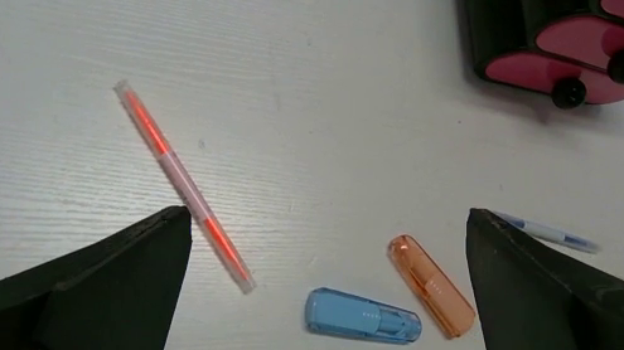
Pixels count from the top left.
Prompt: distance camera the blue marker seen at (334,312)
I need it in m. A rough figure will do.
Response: About 0.32 metres

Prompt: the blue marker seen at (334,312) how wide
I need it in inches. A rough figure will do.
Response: About 1 inch

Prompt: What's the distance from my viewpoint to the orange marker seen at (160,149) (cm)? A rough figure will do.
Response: About 31 centimetres

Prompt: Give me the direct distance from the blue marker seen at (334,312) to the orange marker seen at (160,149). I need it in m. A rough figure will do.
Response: About 0.15 metres

